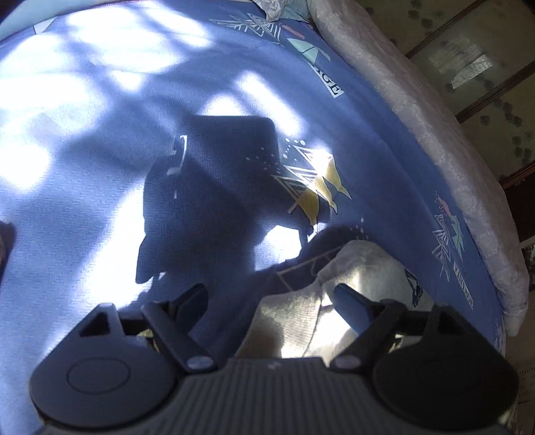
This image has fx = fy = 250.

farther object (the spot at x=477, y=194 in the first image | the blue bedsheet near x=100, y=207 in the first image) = The spot at x=477, y=194 in the first image
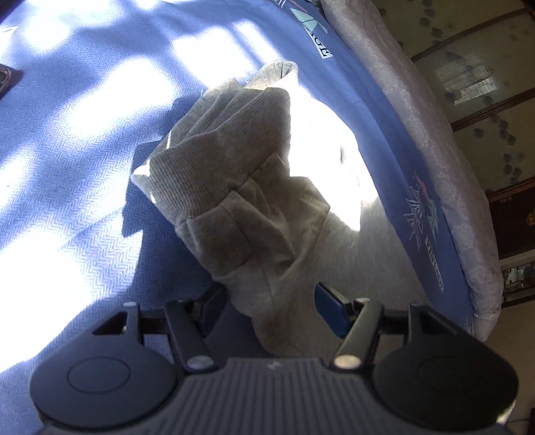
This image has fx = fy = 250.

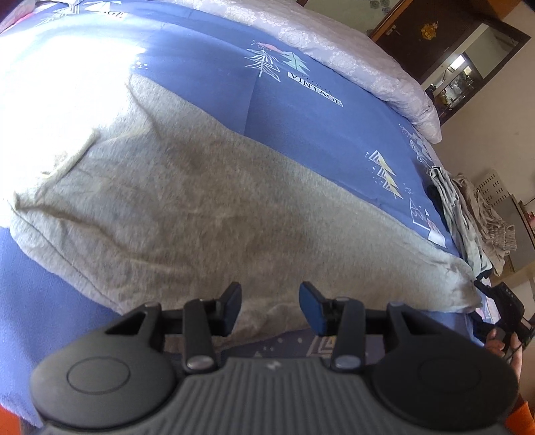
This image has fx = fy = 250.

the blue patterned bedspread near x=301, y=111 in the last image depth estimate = 43.2cm
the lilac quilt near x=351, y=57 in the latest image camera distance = 68.8cm
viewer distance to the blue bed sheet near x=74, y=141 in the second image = 11.2cm
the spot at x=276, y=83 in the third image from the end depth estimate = 31.4cm
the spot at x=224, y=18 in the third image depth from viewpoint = 55.1cm
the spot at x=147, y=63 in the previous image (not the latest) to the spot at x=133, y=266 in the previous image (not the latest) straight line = 17.2cm
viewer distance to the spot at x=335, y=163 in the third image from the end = 30.5cm
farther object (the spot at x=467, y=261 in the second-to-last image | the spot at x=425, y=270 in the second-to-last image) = The spot at x=467, y=261 in the second-to-last image
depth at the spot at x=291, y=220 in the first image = 22.7cm
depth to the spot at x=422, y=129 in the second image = 59.0cm
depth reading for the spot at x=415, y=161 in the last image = 65.5cm
